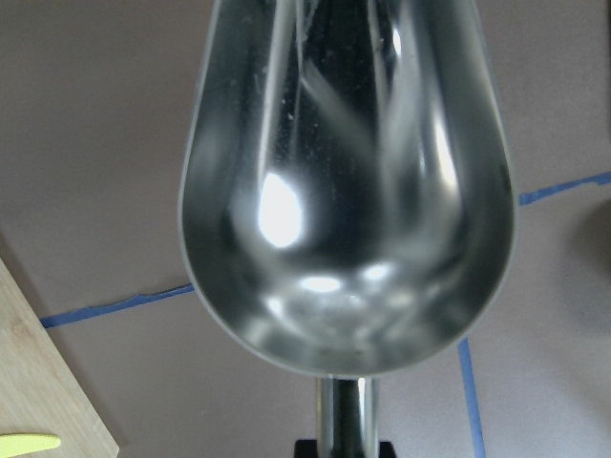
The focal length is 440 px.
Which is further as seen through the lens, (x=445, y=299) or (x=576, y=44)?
(x=576, y=44)

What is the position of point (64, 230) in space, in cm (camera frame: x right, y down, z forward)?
(-18.6, 0.2, 33.8)

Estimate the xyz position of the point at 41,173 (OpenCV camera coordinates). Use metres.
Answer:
(-0.195, -0.040, 0.324)

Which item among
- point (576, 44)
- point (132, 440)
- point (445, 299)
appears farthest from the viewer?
point (132, 440)

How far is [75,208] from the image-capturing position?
1.095 ft

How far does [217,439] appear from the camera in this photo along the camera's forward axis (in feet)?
1.346

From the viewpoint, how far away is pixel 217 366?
1.268ft

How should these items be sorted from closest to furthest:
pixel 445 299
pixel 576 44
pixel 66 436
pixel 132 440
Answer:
1. pixel 445 299
2. pixel 576 44
3. pixel 66 436
4. pixel 132 440

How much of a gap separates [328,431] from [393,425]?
1.094 feet

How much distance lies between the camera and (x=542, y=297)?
0.393 m

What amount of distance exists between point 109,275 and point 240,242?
226mm

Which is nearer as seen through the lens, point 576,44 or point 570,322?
point 576,44

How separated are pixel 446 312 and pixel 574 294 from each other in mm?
293

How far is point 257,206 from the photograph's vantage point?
174 mm

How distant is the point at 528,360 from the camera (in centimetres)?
41.3

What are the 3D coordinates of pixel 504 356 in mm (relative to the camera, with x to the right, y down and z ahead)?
(183, 120, 409)

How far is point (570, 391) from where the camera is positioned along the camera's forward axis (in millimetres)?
429

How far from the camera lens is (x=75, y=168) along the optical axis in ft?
1.065

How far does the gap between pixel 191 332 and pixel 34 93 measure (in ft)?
0.705

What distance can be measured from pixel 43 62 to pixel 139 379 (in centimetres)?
26.1

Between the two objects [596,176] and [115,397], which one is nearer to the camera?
[596,176]

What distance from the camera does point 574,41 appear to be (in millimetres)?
327

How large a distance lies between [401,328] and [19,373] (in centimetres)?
34.0
